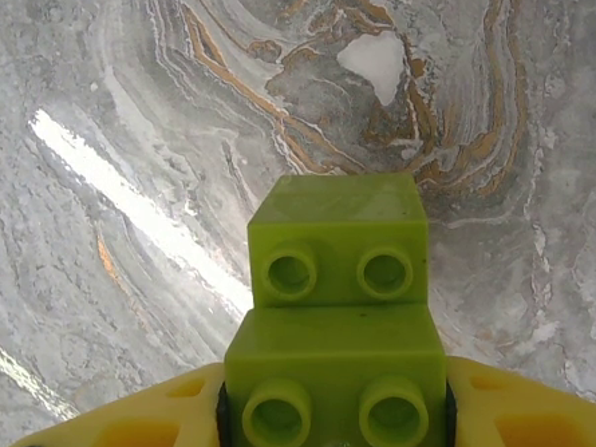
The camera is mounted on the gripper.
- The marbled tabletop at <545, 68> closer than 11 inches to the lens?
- Yes.
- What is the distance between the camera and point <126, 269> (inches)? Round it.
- 7 inches.
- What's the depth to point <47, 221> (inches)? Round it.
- 7 inches.
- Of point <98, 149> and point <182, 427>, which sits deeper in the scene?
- Point <98, 149>.
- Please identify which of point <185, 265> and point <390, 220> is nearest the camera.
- Point <390, 220>.
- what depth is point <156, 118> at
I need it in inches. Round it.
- 7 inches.
